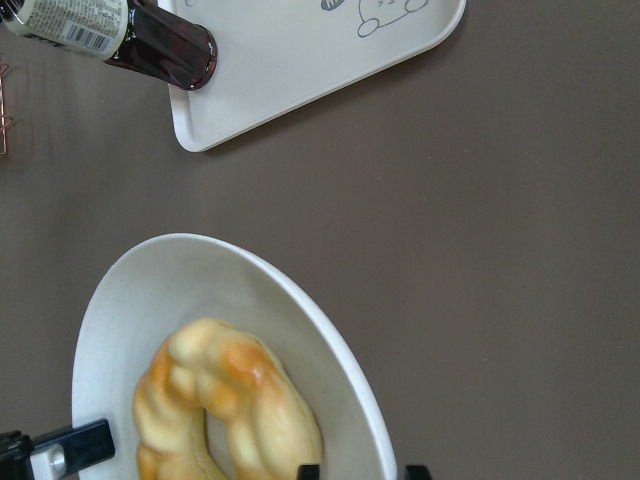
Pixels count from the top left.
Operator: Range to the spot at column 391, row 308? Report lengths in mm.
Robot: 354 mm
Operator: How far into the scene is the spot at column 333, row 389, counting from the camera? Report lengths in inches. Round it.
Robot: 7 in
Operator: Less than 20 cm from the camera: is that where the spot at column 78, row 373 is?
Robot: no
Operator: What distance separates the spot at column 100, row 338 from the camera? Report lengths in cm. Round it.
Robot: 25 cm
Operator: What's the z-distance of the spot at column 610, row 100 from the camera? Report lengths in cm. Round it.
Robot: 27 cm
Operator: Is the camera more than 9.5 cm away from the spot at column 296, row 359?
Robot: yes
